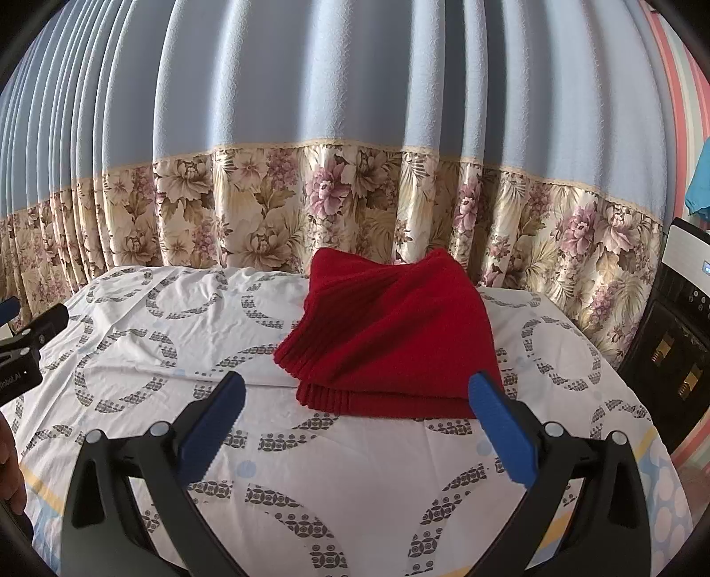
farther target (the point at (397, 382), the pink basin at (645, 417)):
Not found
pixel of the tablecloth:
(355, 471)
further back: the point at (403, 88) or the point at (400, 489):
The point at (403, 88)
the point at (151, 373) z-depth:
24.1 cm
